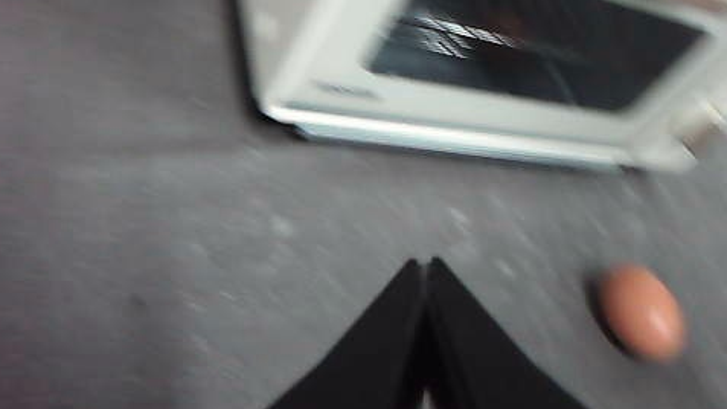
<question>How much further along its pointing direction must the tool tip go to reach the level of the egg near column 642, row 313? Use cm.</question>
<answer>approx. 25.0 cm</answer>
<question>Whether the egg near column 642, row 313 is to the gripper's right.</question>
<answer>yep</answer>
